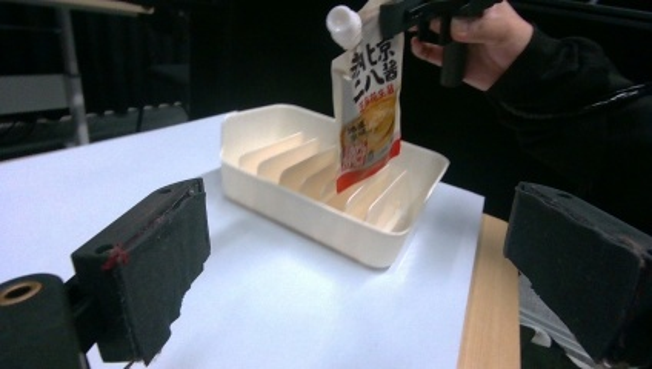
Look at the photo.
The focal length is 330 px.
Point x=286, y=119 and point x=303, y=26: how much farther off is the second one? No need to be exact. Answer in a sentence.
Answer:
From the viewpoint, point x=303, y=26 is farther than point x=286, y=119 by approximately 0.65 m.
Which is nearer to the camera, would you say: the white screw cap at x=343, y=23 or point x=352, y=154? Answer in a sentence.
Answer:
Out of the white screw cap at x=343, y=23 and point x=352, y=154, closest to the camera is the white screw cap at x=343, y=23.
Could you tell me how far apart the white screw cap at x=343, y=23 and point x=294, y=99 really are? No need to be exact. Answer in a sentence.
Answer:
Between the white screw cap at x=343, y=23 and point x=294, y=99, the distance is 1.01 m.
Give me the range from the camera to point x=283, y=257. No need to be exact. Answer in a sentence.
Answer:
Seen from the camera, point x=283, y=257 lies at a depth of 0.32 m.
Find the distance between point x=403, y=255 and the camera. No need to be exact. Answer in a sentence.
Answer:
The camera is separated from point x=403, y=255 by 0.36 m.
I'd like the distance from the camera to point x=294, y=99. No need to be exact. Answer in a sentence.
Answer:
Point x=294, y=99 sits 1.21 m from the camera.
